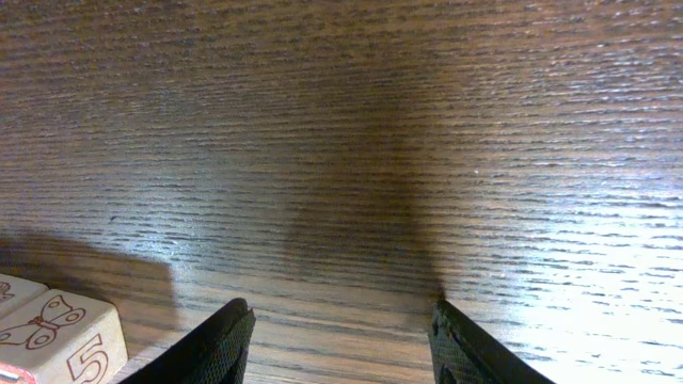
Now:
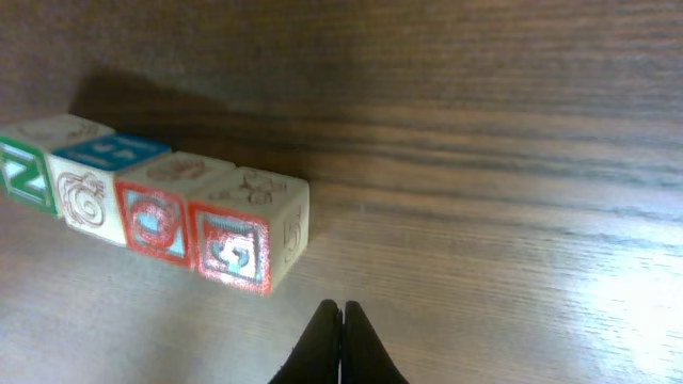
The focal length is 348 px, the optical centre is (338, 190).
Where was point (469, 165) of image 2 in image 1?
[326, 329]
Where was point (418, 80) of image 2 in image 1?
[267, 255]
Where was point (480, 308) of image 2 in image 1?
out of view
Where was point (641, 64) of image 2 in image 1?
[455, 255]
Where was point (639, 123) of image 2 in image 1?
[464, 302]
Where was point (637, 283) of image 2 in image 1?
out of view
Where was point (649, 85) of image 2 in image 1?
[465, 273]
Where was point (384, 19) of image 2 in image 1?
[226, 202]
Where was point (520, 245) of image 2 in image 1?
out of view
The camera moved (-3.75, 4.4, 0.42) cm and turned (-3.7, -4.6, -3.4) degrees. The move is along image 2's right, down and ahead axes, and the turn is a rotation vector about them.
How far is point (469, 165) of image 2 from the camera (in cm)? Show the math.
In image 1: (326, 329)
Lens distortion: small
Without the rotation = (326, 329) rotated by (3.7, 4.6, 3.4) degrees = (347, 303)
Shift in y = 303 − 165 = 138 px
Pixels from centre = 303 − 190 = 113 px
Depth = (focal length × move down − pixels from centre × move ahead) / shift = (348 × 4.4 − 113 × 0.42) / 138 = (1531.2 − 47.46) / 138 = 1483.74 / 138 = 10.8 cm
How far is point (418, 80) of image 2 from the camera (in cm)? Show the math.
In image 1: (267, 255)
Lens distortion: small
Without the rotation = (267, 255) rotated by (3.7, 4.6, 3.4) degrees = (293, 228)
Shift in y = 228 − 80 = 148 px
Pixels from centre = 228 − 190 = 38 px
Depth = (focal length × move down − pixels from centre × move ahead) / shift = (348 × 4.4 − 38 × 0.42) / 148 = (1531.2 − 15.96) / 148 = 1515.24 / 148 = 10.2 cm
